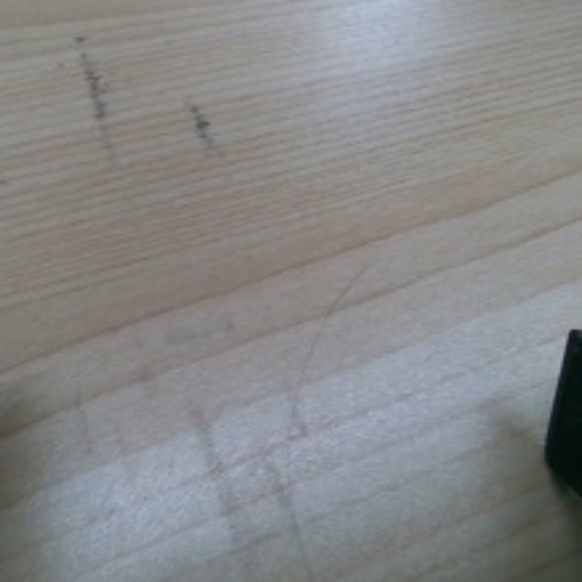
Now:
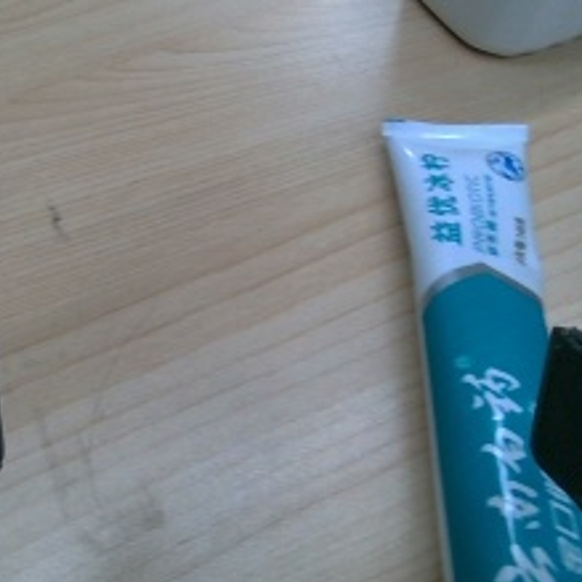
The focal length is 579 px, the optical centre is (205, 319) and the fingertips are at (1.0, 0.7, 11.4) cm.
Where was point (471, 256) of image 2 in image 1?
out of view
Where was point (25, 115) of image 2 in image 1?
out of view
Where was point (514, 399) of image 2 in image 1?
out of view
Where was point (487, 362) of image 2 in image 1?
out of view
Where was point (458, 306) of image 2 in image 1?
out of view
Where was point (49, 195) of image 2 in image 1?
[188, 90]
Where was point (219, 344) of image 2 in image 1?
[476, 326]
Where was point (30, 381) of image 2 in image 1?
[181, 364]
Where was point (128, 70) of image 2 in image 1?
out of view
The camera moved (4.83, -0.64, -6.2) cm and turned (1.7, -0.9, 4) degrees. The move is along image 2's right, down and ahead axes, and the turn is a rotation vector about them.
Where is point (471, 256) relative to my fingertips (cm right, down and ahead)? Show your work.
In image 1: out of view, so can't triangulate
Depth by eye ~ 15.5 cm
Right of the camera = (x - centre x) * depth / focal length = (471 - 205) * 15.5 / 579 = 7.1 cm
Down from the camera = (y - centre y) * depth / focal length = (256 - 319) * 15.5 / 579 = -1.7 cm
From the fingertips = (right, down, depth) - fingertips = (7.1, -1.7, 15.5) - (1.0, 0.7, 11.4) = (6.1, -2.4, 4.1) cm
Between the fingers? no
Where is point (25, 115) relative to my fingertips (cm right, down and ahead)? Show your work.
In image 1: out of view, so can't triangulate
Depth by eye ~ 21.7 cm
Right of the camera = (x - centre x) * depth / focal length = (25 - 205) * 21.7 / 579 = -6.7 cm
Down from the camera = (y - centre y) * depth / focal length = (115 - 319) * 21.7 / 579 = -7.6 cm
From the fingertips = (right, down, depth) - fingertips = (-6.7, -7.6, 21.7) - (1.0, 0.7, 11.4) = (-7.7, -8.3, 10.3) cm
Between the fingers? no
